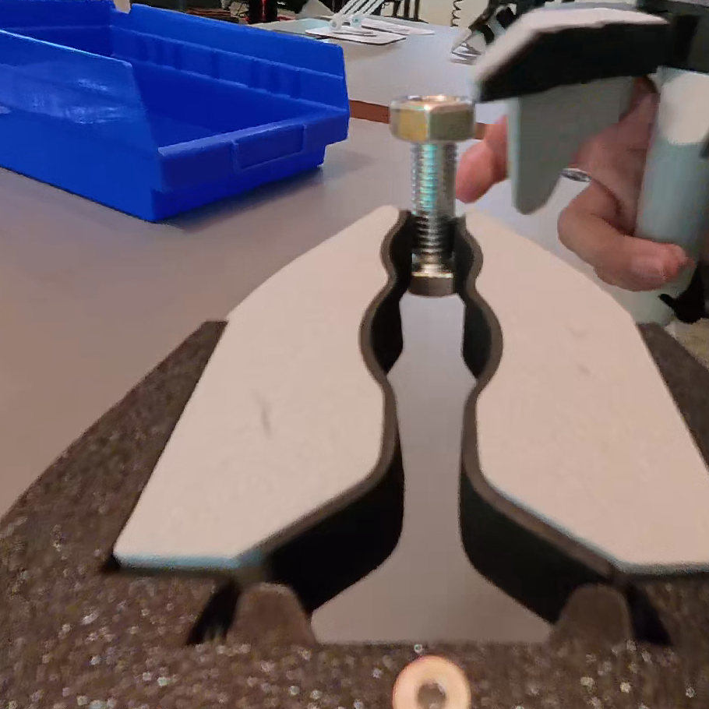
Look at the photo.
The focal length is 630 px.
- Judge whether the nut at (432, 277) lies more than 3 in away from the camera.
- Yes.
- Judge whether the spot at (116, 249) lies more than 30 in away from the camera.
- No.
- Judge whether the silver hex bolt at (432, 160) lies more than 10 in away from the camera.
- No.
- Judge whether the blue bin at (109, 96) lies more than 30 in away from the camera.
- No.
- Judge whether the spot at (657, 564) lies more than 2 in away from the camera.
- Yes.
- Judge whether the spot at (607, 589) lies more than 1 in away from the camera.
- Yes.
